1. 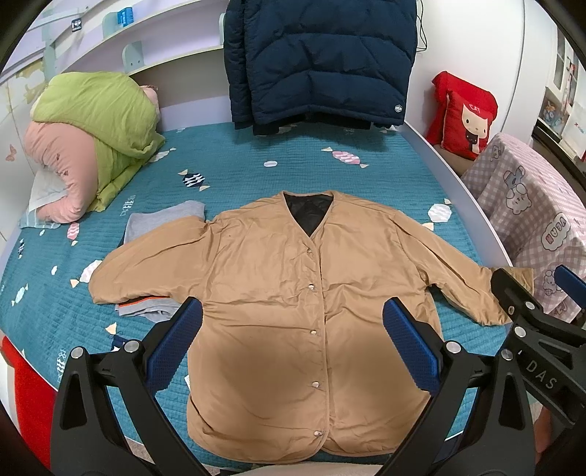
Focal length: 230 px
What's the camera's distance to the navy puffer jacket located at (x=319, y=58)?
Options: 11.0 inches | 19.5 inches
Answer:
19.5 inches
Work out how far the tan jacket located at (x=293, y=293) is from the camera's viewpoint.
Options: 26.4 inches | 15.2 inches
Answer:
15.2 inches
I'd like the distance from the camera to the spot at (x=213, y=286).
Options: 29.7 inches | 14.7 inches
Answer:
14.7 inches
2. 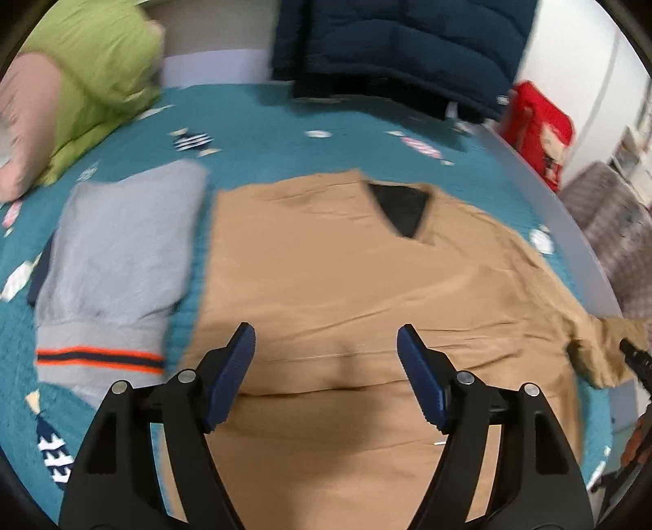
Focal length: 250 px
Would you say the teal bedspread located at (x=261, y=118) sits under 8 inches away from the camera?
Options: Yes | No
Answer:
No
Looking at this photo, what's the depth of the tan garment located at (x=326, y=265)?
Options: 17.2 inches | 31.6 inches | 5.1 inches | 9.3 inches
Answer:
9.3 inches
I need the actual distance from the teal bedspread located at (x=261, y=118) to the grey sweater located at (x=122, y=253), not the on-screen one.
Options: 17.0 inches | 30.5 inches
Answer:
17.0 inches
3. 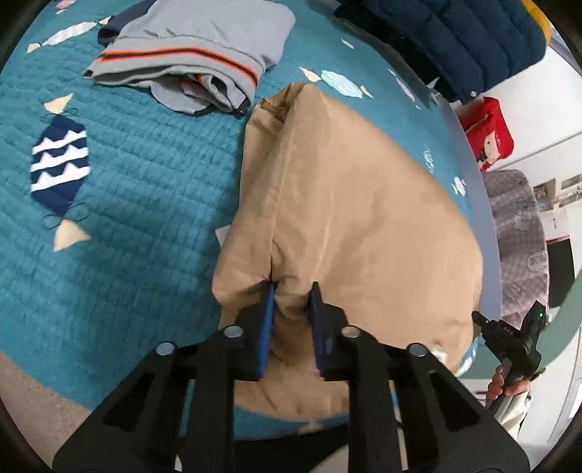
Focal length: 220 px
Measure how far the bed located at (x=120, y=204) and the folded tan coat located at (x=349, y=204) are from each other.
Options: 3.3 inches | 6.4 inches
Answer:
6.4 inches
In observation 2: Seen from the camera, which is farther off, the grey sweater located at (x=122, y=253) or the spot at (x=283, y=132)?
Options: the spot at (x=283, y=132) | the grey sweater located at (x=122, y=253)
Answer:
the spot at (x=283, y=132)
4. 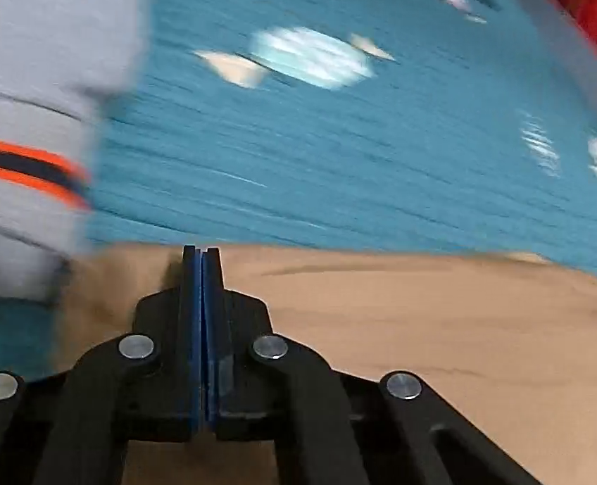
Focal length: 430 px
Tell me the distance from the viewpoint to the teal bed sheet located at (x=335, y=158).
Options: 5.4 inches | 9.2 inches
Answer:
9.2 inches
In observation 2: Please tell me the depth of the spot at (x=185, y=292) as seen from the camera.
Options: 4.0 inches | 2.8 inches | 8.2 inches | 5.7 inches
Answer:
8.2 inches
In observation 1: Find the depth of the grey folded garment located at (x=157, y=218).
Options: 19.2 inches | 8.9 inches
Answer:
19.2 inches
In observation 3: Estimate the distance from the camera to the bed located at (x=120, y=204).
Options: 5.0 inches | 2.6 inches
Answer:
5.0 inches
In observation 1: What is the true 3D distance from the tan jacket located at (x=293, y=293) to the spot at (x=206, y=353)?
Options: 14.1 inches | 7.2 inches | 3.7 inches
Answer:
7.2 inches
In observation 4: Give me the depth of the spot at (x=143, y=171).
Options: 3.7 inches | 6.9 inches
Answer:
6.9 inches
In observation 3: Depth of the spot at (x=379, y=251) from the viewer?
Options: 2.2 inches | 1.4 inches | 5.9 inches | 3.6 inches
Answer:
5.9 inches
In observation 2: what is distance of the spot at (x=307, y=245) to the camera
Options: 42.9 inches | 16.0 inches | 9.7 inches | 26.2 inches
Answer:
9.7 inches
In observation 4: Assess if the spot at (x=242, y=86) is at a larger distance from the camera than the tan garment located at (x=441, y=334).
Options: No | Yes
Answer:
Yes
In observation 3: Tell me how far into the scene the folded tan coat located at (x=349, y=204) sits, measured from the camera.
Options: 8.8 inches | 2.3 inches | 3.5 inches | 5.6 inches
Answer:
5.6 inches
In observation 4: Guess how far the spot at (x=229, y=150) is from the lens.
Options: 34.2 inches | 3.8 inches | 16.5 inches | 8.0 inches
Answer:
8.0 inches
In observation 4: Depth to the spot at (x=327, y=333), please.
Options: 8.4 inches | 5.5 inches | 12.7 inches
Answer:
5.5 inches
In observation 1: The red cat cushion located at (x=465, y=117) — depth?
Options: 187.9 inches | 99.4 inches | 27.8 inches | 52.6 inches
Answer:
27.8 inches
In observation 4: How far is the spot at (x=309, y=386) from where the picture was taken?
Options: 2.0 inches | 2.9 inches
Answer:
2.9 inches
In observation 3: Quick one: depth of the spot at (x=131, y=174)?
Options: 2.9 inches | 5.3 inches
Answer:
5.3 inches
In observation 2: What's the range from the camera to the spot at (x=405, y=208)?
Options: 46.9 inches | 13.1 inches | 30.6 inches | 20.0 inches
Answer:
13.1 inches
